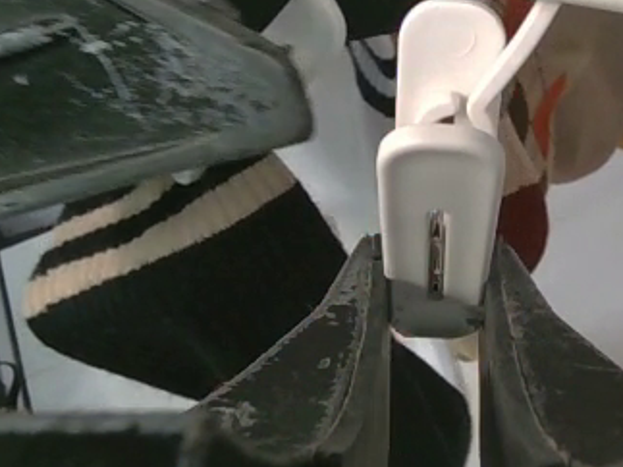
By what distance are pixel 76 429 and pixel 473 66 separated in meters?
0.085

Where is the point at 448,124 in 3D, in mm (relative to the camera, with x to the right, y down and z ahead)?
(19, -15, 111)

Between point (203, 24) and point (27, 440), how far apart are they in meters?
0.081

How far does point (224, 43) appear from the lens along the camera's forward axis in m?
0.110

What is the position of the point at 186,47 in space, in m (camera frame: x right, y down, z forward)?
(-0.016, -0.025, 0.112)

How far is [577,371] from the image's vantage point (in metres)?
0.087

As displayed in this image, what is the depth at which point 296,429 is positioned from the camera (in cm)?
7.4

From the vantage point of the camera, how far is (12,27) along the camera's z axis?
11.9 centimetres

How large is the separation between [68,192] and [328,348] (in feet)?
0.168

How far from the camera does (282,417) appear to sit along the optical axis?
0.078 metres

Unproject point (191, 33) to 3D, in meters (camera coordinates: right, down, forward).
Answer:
(-0.015, -0.026, 0.111)

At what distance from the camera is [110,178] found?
124mm

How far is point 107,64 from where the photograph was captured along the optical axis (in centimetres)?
11.7

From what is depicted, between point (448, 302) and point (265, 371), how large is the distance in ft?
0.136

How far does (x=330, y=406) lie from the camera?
3.18 inches

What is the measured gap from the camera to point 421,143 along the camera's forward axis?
110 mm

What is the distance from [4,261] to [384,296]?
2.395 ft

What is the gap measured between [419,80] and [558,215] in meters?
0.623
